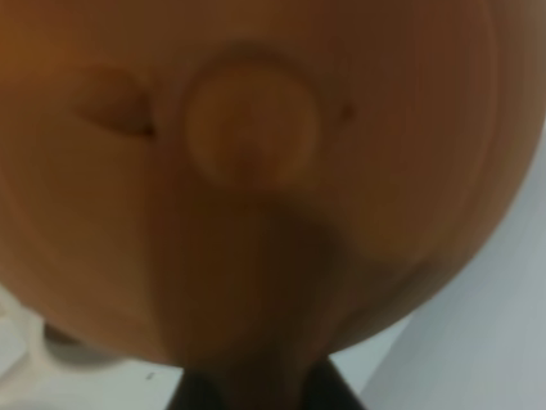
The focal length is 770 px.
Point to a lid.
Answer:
[251, 131]

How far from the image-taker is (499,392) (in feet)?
1.516

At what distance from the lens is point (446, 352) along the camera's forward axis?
0.488 meters

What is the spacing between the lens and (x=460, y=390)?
1.568 feet

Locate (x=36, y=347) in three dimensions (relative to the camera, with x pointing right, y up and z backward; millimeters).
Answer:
(-59, -36, -191)

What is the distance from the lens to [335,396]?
103 mm

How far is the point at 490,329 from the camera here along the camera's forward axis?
47.3 cm

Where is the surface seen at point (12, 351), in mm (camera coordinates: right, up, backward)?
(-83, -47, -244)

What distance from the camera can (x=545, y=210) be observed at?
464mm

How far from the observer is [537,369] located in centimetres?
45.0

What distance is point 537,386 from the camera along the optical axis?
0.448 meters

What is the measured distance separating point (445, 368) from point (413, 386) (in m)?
0.024

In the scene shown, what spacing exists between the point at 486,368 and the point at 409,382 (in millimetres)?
51

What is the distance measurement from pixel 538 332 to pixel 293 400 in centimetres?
38.0
